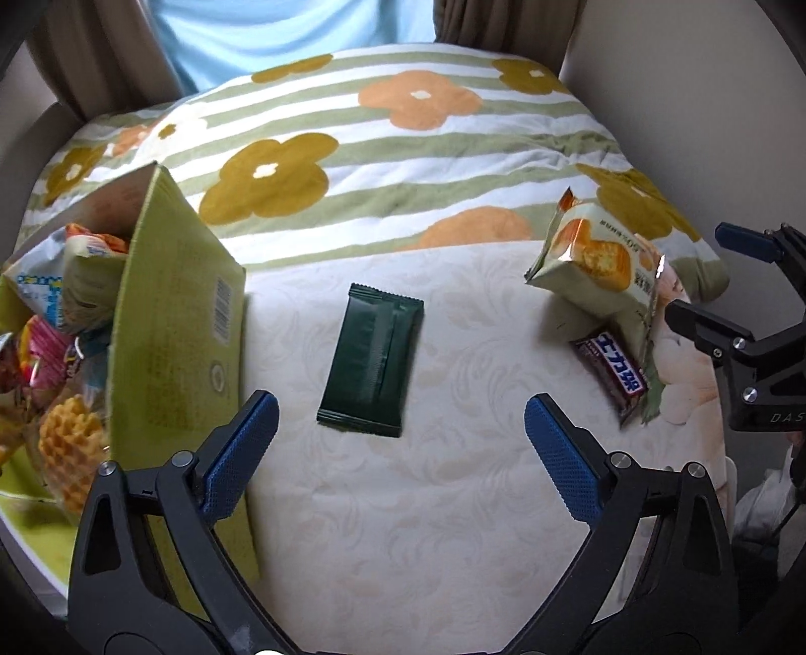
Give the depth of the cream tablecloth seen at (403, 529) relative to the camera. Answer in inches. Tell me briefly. Roughly 6.2 inches from the viewpoint.
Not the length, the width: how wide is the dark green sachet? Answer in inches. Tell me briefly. That'd be about 2.0 inches.
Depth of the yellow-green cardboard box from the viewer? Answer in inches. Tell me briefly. About 4.8 inches.
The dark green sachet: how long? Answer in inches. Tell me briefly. Around 3.8 inches, longest side.
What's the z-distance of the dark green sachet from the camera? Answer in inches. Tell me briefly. The camera is 7.8 inches from the dark green sachet.
